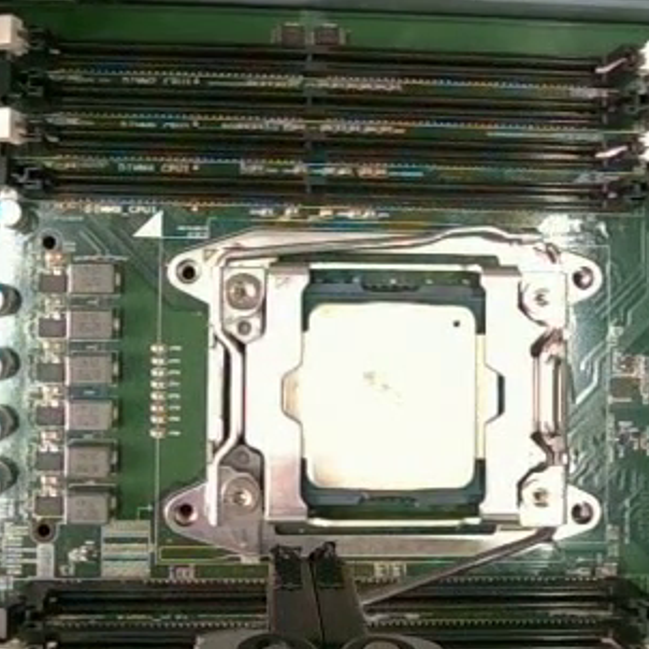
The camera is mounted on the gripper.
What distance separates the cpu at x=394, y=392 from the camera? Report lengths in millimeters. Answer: That's 197 mm.
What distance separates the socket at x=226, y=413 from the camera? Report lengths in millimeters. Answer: That's 200 mm.
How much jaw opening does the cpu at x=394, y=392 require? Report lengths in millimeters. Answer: Around 44 mm across.
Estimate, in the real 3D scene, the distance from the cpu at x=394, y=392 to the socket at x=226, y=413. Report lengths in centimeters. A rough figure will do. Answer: Best guess: 4 cm.
